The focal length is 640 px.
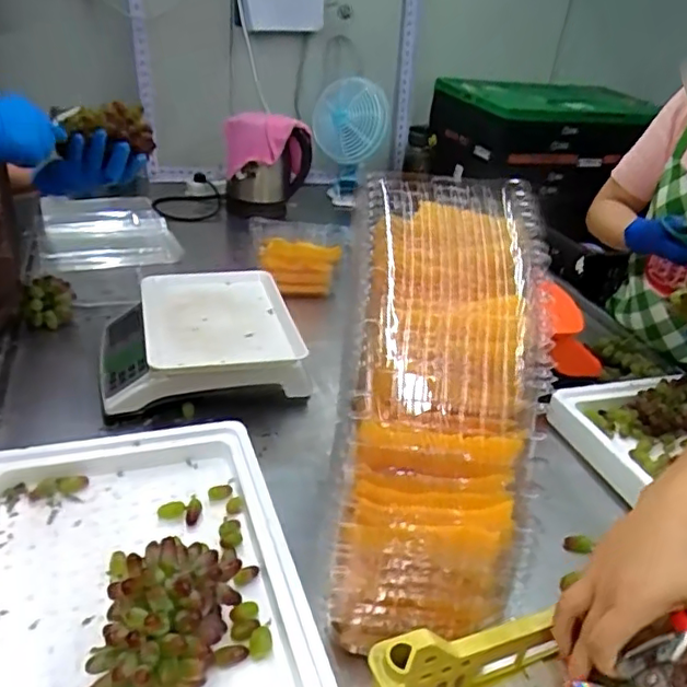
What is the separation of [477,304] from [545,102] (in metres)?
1.258

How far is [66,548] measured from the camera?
2.135 feet

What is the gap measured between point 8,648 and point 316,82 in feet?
4.681

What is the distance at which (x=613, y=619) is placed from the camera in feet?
1.445

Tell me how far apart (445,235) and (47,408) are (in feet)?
1.983

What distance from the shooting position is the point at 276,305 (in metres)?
1.002

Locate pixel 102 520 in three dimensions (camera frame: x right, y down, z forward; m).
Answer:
(-0.259, 0.190, 0.685)

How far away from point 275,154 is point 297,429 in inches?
30.59

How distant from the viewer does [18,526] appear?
0.671 m

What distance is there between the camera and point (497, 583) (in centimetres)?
55.0

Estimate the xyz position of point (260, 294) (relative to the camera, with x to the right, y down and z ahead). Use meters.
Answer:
(-0.130, -0.077, 1.002)

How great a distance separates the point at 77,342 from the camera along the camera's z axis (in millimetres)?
1026

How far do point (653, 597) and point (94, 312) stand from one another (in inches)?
37.47

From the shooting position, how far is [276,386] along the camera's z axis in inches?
35.31

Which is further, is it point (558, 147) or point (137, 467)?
point (558, 147)

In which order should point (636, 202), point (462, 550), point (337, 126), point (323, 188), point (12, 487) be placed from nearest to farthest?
point (462, 550)
point (12, 487)
point (636, 202)
point (337, 126)
point (323, 188)

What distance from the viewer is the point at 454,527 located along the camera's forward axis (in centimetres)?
53.6

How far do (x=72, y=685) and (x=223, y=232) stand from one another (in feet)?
3.563

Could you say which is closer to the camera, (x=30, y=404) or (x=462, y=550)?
(x=462, y=550)

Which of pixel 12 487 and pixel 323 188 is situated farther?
pixel 323 188

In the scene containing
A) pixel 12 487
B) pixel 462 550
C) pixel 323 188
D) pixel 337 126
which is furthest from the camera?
pixel 323 188

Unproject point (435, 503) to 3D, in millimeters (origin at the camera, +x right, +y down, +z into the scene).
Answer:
(78, 135, 537)

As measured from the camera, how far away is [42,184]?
1002mm
